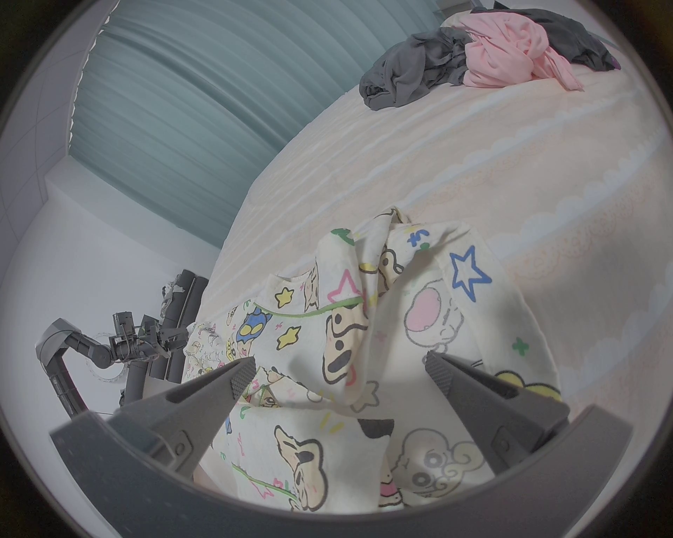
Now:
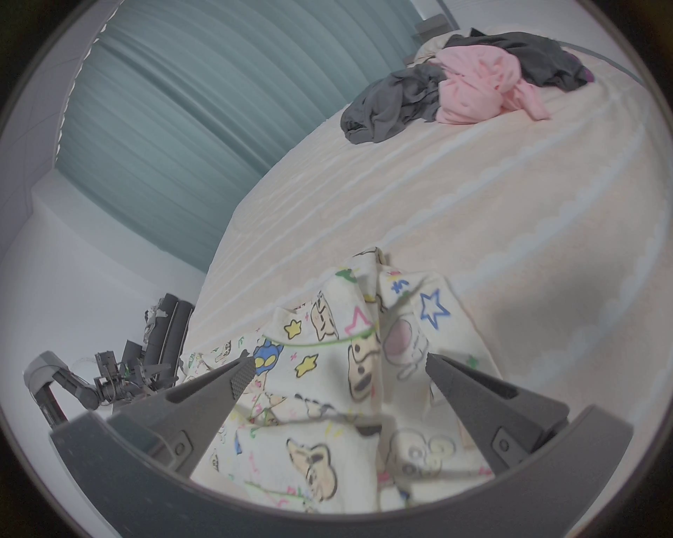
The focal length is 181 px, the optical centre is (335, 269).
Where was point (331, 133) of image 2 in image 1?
[350, 103]
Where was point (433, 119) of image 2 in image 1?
[460, 82]
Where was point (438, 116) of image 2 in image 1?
[465, 79]
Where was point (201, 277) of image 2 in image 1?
[217, 253]
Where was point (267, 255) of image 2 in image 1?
[279, 225]
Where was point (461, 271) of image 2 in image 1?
[503, 232]
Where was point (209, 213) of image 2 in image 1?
[226, 191]
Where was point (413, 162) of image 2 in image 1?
[440, 121]
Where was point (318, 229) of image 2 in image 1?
[333, 194]
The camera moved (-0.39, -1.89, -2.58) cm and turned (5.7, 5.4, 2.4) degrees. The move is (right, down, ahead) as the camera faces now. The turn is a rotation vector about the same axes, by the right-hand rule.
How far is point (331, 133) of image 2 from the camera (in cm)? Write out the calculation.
Match in image 1: (350, 103)
Lens distortion: too large to triangulate
Depth by eye: about 58.4 cm
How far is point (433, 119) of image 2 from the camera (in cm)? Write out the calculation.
Match in image 1: (460, 82)
Lens distortion: too large to triangulate
Depth by eye: about 22.4 cm
